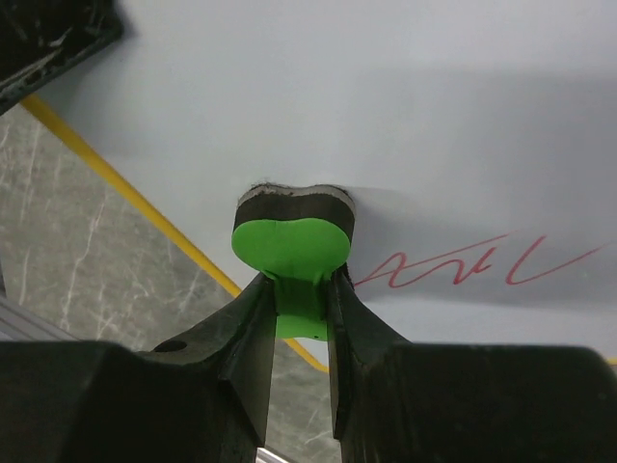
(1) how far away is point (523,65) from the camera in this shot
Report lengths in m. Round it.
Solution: 0.09
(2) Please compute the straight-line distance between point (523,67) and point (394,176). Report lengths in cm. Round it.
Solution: 4
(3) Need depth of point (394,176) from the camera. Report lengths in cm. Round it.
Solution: 12
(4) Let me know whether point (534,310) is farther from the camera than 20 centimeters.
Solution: Nope
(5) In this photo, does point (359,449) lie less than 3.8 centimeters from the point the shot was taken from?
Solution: Nope
